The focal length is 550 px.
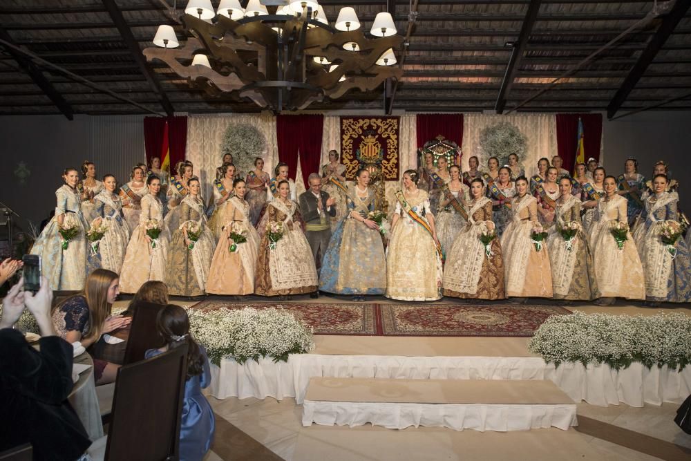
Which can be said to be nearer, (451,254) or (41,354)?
(41,354)

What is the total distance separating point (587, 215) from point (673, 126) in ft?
17.4

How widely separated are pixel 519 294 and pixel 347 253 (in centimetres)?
217

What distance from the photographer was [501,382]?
13.8 ft

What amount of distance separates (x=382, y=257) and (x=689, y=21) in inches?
289

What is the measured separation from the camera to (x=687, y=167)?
475 inches

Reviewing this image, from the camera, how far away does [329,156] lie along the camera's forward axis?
1048 centimetres

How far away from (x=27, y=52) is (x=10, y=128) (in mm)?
4942

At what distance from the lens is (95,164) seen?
1248 cm

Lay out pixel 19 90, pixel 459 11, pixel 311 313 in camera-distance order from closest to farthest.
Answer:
pixel 311 313
pixel 459 11
pixel 19 90

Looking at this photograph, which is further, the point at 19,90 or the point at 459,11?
the point at 19,90

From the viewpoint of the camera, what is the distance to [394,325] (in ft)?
17.9

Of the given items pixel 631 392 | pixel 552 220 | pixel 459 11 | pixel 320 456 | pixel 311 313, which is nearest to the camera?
pixel 320 456

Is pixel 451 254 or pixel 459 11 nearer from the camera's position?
pixel 451 254

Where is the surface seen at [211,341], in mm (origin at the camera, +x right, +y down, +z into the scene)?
(-1056, 879, 4355)

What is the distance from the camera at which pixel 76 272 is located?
7.17 m

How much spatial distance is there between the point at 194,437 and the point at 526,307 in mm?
4552

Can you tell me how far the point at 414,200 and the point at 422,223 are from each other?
0.32 meters

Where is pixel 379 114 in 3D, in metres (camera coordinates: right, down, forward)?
(0.73, -2.49, 11.84)

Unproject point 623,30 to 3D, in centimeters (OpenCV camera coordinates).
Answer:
(487, -351, 965)

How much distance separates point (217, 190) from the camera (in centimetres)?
873

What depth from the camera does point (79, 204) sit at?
289 inches

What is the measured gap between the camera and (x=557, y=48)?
9.93m
